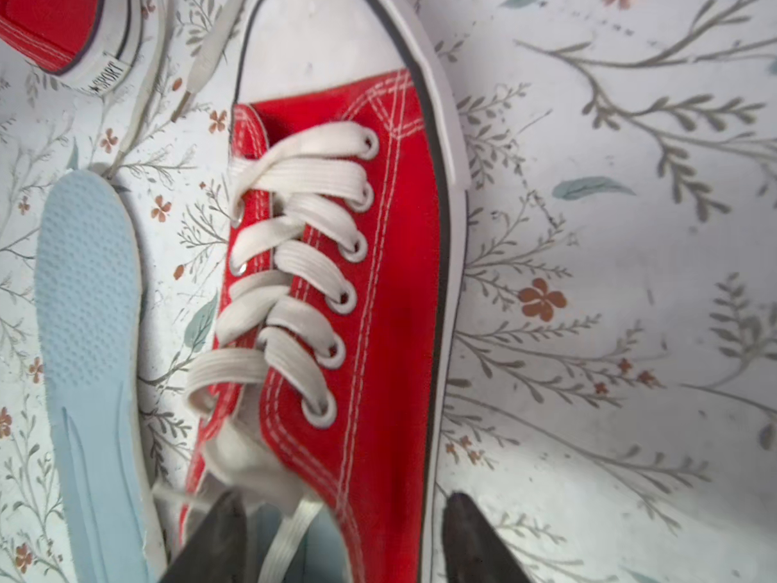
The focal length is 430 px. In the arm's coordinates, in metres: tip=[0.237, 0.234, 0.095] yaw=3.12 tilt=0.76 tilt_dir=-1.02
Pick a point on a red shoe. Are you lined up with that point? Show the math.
Red shoe: pixel (317, 382)
Going straight down, the gripper lands at: (375, 497)
Gap right in the picture ≈ -0.010 m
Gap up in the picture ≈ 0.027 m
Picture right, in the arm's axes = (cos(yaw), sin(yaw)) = (cos(3.12), sin(3.12)) = (-1.000, 0.022)
Picture up, in the arm's axes = (-sin(yaw), cos(yaw)) = (-0.022, -1.000)
Move = gap right × picture right + gap up × picture up = -0.010 × (-1.000, 0.022) + 0.027 × (-0.022, -1.000) = (0.009, -0.027) m
Goal = tip + move = (0.237, 0.234) + (0.009, -0.027) = (0.246, 0.207) m
Length of the move = √(0.009² + (-0.027)²) = 0.028 m
Lined up (within 0.02 m)? 0.028 ≥ 0.02, so no
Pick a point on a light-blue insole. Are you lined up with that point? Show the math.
Light-blue insole: pixel (86, 280)
Going straight down, the gripper lands at: (375, 497)
Gap right in the picture ≈ -0.194 m
Gap up in the picture ≈ 0.068 m
Picture right, in the arm's axes = (cos(yaw), sin(yaw)) = (cos(3.12), sin(3.12)) = (-1.000, 0.022)
Picture up, in the arm's axes = (-sin(yaw), cos(yaw)) = (-0.022, -1.000)
Move = gap right × picture right + gap up × picture up = -0.194 × (-1.000, 0.022) + 0.068 × (-0.022, -1.000) = (0.193, -0.072) m
Goal = tip + move = (0.237, 0.234) + (0.193, -0.072) = (0.430, 0.162) m
Length of the move = √(0.193² + (-0.072)²) = 0.206 m
Lined up (within 0.02 m)? 0.206 ≥ 0.02, so no
